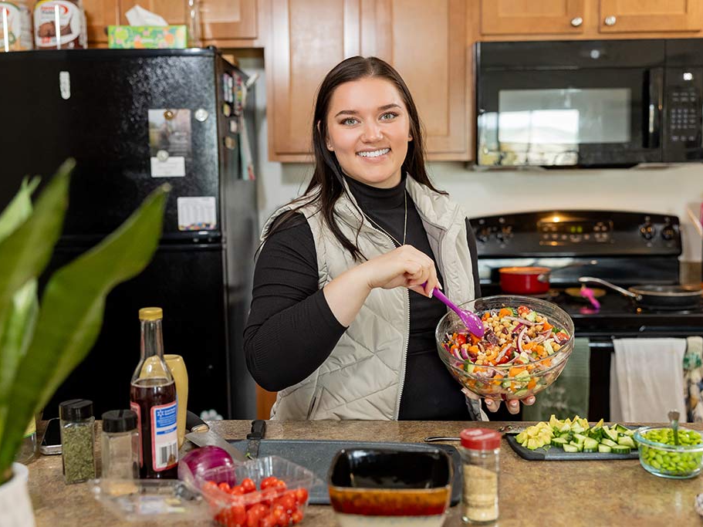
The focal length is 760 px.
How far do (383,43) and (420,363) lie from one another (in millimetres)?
1593

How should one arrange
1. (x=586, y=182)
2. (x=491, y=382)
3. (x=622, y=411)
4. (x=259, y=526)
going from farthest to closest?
(x=586, y=182) > (x=622, y=411) > (x=491, y=382) > (x=259, y=526)

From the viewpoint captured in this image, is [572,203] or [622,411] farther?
[572,203]

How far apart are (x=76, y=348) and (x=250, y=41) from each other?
7.92ft

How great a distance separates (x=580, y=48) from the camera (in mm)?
2745

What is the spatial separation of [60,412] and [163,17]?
2023 mm

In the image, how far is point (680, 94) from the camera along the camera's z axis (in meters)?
2.75

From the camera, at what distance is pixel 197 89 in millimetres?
2506

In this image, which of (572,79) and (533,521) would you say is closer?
(533,521)

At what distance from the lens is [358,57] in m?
1.72

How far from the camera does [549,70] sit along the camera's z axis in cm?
276

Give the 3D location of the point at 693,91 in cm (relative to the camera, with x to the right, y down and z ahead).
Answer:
(125, -63, 276)

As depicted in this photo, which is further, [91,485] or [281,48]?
[281,48]

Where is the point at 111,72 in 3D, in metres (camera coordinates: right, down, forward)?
(-0.79, -0.63, 2.49)

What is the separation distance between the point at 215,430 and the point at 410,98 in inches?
33.2

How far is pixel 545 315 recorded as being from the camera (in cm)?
157

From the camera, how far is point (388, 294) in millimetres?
1634

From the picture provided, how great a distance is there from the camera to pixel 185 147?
2.52 meters

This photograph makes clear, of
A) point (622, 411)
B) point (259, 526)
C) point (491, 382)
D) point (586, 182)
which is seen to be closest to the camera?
point (259, 526)

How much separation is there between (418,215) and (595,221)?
1610 millimetres

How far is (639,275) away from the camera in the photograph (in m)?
3.08

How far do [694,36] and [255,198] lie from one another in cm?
182

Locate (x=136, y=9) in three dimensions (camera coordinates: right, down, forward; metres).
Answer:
(-0.75, -0.89, 2.65)
